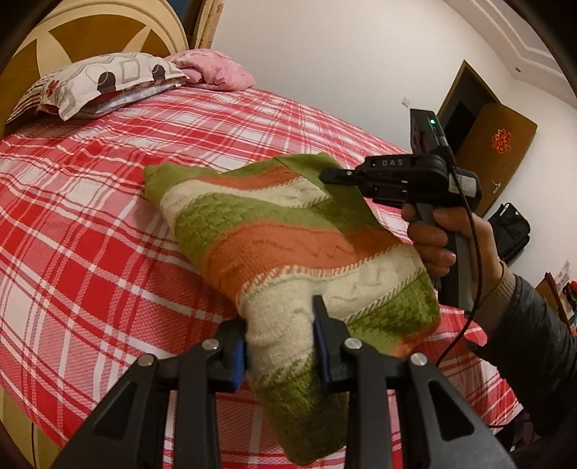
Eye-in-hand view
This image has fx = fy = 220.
(1) Could you estimate how far pixel (273, 187) is from the camera?
Solution: 0.226 m
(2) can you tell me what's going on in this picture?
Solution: a black gripper holds up a green, brown and cream striped piece of fabric over a bed with a red and white plaid cover, while a hand grips a black handle on the right.
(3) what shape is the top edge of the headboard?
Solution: it's curved like an arch.
(4) Find the distance between pixel (327, 201) and the camera.
Solution: 0.219 m
(5) Quick one: depth of the point located at (288, 245)?
Solution: 0.125 m
